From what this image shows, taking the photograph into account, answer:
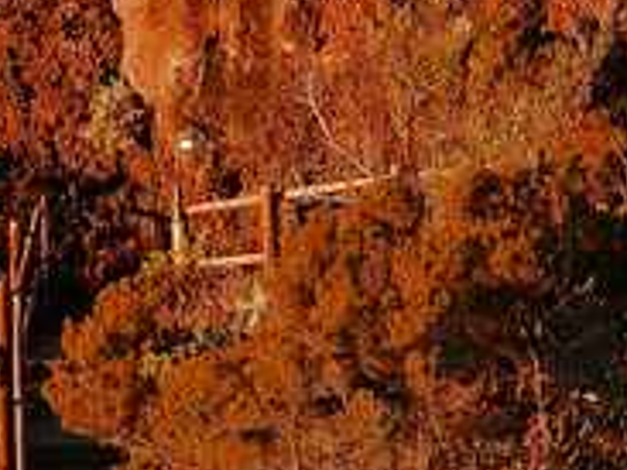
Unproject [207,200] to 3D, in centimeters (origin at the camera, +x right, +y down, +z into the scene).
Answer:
(-94, -31, 2032)

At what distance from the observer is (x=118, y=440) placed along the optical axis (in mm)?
15344

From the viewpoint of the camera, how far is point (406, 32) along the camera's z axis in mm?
19639

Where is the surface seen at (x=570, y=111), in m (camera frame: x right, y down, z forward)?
(2.06, -0.99, 17.96)

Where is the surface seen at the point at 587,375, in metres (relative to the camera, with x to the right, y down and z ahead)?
(1.59, 0.81, 13.03)

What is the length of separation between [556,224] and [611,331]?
707 millimetres

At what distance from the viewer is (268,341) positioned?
13.3 metres

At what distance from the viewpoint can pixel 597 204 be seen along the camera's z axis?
1406 centimetres

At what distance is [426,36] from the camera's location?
1952 cm

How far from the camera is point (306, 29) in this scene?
20.4 meters

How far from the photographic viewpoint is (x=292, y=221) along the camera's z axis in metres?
18.6

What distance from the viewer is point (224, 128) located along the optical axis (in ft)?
68.1

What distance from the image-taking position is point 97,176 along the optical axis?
70.8ft

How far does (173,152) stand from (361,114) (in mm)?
2144
